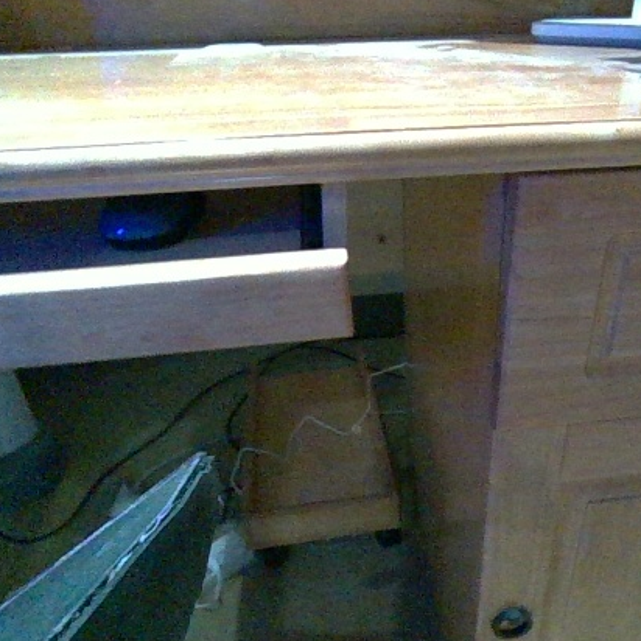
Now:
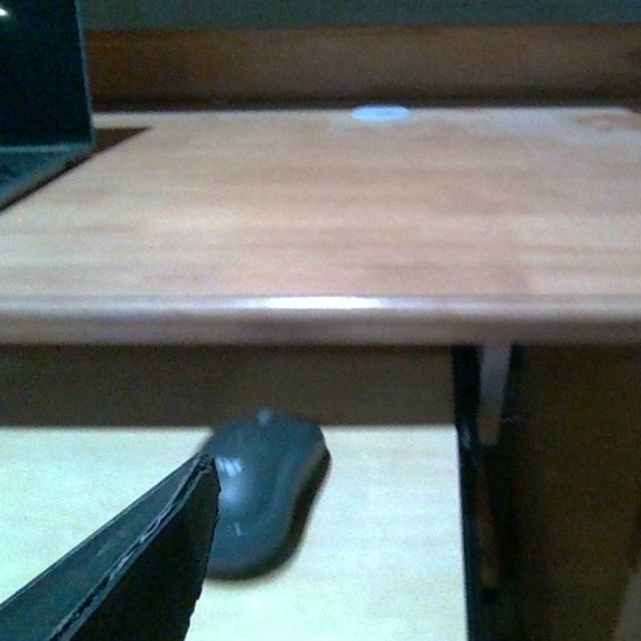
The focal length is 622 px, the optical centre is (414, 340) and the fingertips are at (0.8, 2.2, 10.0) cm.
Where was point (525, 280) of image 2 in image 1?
[347, 123]
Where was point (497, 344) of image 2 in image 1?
[330, 183]
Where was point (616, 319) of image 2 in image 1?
[427, 145]
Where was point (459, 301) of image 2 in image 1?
[285, 137]
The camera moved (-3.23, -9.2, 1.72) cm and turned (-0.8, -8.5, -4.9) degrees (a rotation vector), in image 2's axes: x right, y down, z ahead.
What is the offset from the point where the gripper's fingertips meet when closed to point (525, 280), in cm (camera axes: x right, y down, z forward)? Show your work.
In image 1: (347, 123)
Lens distortion: small
Corrected for the turn = (347, 123) rotated by (0.8, 8.5, 4.9) degrees = (459, 113)
Disparity in y = 113 - 280 = -167 px
Pixels from centre = 113 - 340 = -227 px
Depth = (focal length · move down - pixels from centre · move ahead) / disparity = (622 · (-9.2) - (-227) · 1.72) / (-167) = (-5722.4 - (-390.44)) / (-167) = -5331.96 / (-167) = 31.9 cm
Right of the camera = (x - centre x) · depth / focal length = (525 - 414) · 31.9 / 622 = 5.7 cm
Down from the camera = (y - centre y) · depth / focal length = (280 - 340) · 31.9 / 622 = -3.1 cm
From the fingertips = (right, down, depth) - fingertips = (5.7, -3.1, 31.9) - (0.8, 2.2, 10.0) = (4.9, -5.3, 21.9) cm
Would closing now pinch that exact spot? no
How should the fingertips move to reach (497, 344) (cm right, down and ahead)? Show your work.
In image 1: (330, 183)
Lens distortion: small
Corrected for the turn = (330, 183) rotated by (0.8, 8.5, 4.9) degrees = (437, 172)
Disparity in y = 172 - 344 = -172 px
Pixels from centre = 172 - 340 = -168 px
Depth = (focal length · move down - pixels from centre · move ahead) / disparity = (622 · (-9.2) - (-168) · 1.72) / (-172) = (-5722.4 - (-288.96)) / (-172) = -5433.44 / (-172) = 31.6 cm
Right of the camera = (x - centre x) · depth / focal length = (497 - 414) · 31.6 / 622 = 4.2 cm
Down from the camera = (y - centre y) · depth / focal length = (344 - 340) · 31.6 / 622 = 0.2 cm
From the fingertips = (right, down, depth) - fingertips = (4.2, 0.2, 31.6) - (0.8, 2.2, 10.0) = (3.4, -2.0, 21.6) cm
Would closing now pinch that exact spot? no
